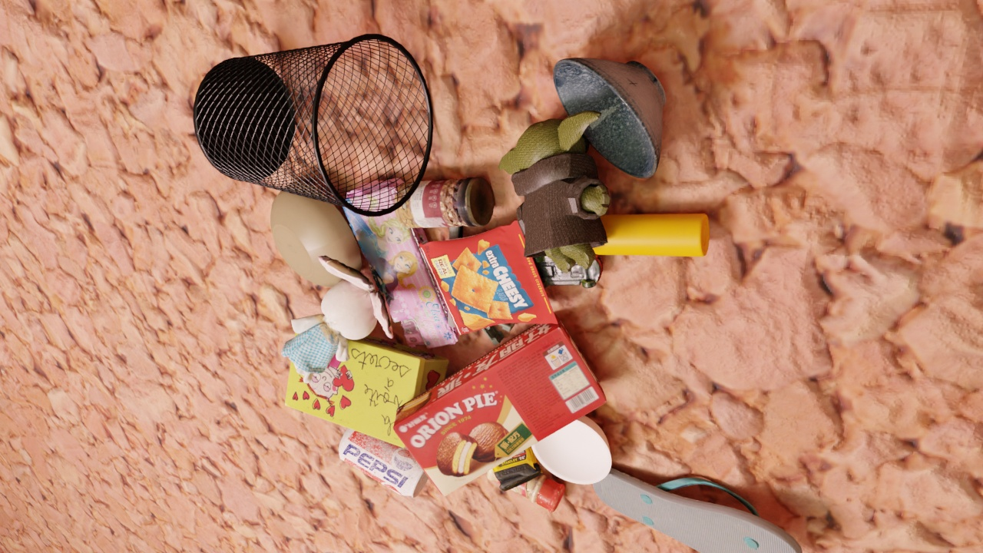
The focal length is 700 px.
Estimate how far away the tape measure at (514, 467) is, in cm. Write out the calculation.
Opposite edges: (496, 479), (536, 460)
True size ≈ 6.1 cm
Size in the image = √((536 − 496)² + (479 − 460)²) = 44 px
Distance = focal length × true size / size in the image = 700 × 6.1 / 44 = 97.0 cm
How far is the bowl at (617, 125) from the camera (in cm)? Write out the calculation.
Opposite edges: (632, 61), (632, 176)
True size ≈ 10.8 cm
Size in the image = 176 − 61 = 115 px
Distance = focal length × true size / size in the image = 700 × 10.8 / 115 = 65.7 cm
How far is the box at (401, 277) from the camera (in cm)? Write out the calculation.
Opposite edges: (343, 208), (454, 344)
True size ≈ 22.3 cm
Size in the image = √((454 − 343)² + (344 − 208)²) = 176 px
Distance = focal length × true size / size in the image = 700 × 22.3 / 176 = 88.7 cm
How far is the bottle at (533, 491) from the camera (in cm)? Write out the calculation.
Opposite edges: (511, 489), (555, 510)
True size ≈ 6.9 cm
Size in the image = √((555 − 511)² + (510 − 489)²) = 49 px
Distance = focal length × true size / size in the image = 700 × 6.9 / 49 = 98.6 cm
